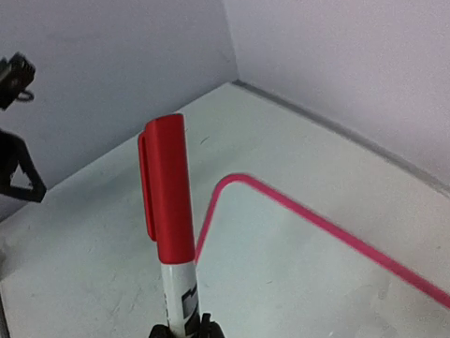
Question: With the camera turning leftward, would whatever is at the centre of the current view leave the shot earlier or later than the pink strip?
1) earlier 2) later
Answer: 2) later

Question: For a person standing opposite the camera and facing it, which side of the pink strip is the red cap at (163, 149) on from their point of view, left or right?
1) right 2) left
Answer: 1) right

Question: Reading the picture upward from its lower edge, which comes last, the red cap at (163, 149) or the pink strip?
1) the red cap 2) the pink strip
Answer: 1) the red cap

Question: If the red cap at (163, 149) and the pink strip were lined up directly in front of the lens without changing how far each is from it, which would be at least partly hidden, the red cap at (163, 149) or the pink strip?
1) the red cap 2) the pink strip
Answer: 2) the pink strip

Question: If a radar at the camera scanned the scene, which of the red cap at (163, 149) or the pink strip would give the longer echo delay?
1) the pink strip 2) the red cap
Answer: 1) the pink strip

